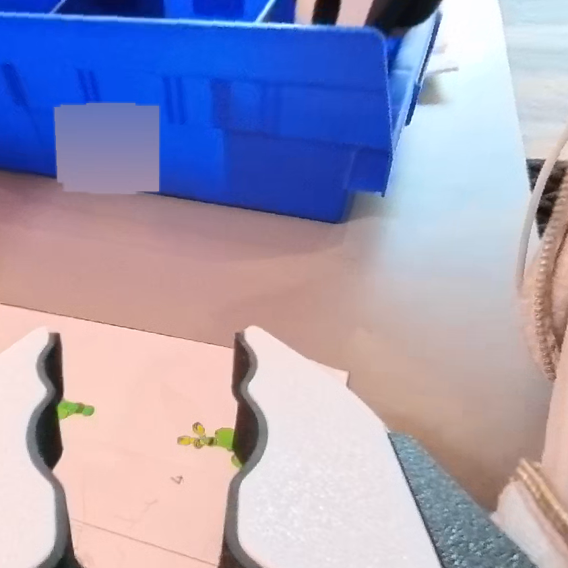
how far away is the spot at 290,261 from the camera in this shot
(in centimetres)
approximately 29.2 cm
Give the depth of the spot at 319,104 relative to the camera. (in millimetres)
approximately 259 mm
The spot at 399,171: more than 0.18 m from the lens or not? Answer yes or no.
yes
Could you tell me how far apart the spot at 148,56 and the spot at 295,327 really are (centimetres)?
approximately 13.9 cm
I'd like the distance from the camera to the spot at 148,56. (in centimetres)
approximately 25.6 cm
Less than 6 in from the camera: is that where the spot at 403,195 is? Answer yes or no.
no
